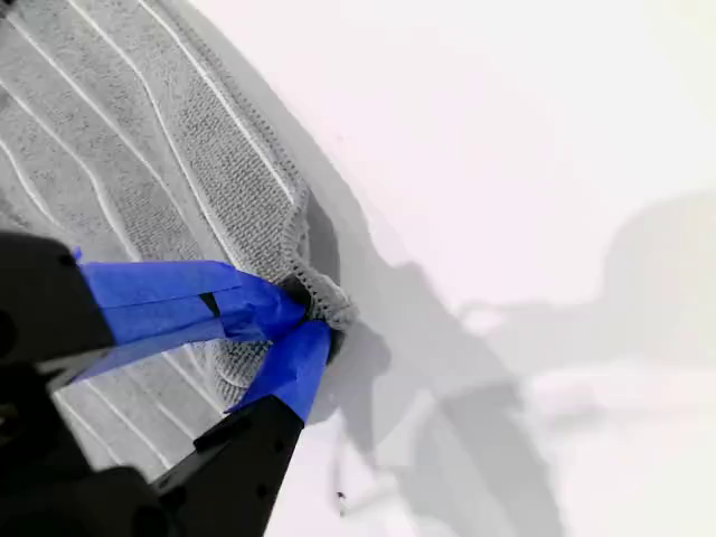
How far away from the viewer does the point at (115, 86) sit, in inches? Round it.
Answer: 7 in
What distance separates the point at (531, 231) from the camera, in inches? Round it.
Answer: 6 in
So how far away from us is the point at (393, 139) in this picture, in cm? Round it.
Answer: 16 cm
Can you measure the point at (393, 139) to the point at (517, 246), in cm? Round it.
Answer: 5 cm
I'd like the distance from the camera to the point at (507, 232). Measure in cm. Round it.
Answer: 15 cm
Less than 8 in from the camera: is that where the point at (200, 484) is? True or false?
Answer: true
